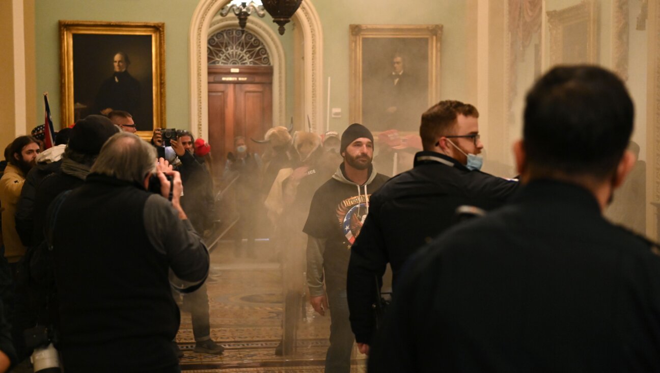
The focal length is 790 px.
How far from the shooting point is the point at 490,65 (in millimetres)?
10961

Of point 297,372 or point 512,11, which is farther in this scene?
point 512,11

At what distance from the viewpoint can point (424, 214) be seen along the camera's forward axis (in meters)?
2.71

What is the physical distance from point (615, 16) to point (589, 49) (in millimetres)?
545

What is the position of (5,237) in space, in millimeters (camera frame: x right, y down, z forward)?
(-2024, 316, 4906)

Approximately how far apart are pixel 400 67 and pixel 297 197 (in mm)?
5868

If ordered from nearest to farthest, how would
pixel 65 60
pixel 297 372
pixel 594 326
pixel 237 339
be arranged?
pixel 594 326
pixel 297 372
pixel 237 339
pixel 65 60

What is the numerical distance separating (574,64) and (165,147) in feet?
15.1

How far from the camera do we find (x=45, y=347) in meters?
2.86

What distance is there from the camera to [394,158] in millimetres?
8484

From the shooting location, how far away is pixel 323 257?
4.41 metres

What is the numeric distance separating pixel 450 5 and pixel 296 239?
6294 millimetres

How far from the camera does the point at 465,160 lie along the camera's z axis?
2.80 metres

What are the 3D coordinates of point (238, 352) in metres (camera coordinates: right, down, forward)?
(-0.66, 1.20, 5.67)

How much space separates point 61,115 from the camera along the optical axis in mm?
11188

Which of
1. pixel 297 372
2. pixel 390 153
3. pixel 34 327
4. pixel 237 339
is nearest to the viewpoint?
pixel 34 327

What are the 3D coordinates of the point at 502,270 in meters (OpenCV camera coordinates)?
(0.26, 0.13, 1.17)

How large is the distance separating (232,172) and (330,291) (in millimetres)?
8294

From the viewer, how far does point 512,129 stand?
10188 mm

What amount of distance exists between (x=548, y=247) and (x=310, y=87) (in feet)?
35.0

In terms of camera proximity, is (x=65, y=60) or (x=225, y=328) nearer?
(x=225, y=328)

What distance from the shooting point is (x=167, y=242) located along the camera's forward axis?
2.71m

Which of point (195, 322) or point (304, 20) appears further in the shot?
point (304, 20)
